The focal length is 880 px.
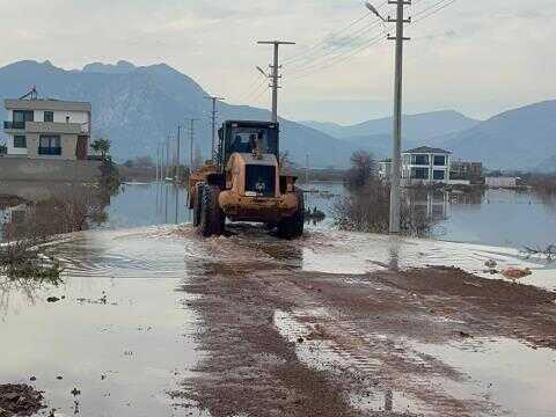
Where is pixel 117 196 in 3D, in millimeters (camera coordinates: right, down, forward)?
(-11772, -892, 64485)

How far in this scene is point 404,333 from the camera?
11197 mm

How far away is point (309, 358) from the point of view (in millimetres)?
9641

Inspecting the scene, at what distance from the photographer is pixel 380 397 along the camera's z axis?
8072 mm

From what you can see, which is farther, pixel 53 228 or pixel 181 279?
pixel 53 228

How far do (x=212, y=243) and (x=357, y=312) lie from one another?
10.5 meters

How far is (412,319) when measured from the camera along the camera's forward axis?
40.2ft

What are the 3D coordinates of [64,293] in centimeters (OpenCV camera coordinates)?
(-342, 136, 1408)

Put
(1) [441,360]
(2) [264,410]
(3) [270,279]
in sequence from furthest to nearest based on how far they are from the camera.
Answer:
(3) [270,279], (1) [441,360], (2) [264,410]

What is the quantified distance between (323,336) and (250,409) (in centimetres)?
327

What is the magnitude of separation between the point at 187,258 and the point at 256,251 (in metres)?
2.37

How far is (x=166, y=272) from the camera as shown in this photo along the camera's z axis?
17185 millimetres

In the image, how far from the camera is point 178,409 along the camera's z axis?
7.69 meters

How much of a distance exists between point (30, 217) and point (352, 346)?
22571 millimetres

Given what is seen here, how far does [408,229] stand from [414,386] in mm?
28939

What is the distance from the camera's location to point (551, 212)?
64.5 m

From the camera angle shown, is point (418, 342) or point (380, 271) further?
point (380, 271)

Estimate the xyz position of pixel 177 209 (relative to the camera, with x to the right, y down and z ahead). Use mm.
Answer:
(-5988, 35, 52523)

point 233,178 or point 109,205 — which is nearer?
point 233,178

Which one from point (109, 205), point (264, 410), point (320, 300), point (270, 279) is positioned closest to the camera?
point (264, 410)

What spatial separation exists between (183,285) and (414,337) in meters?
5.61

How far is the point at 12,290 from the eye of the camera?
14463 millimetres

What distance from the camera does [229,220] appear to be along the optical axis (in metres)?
28.1
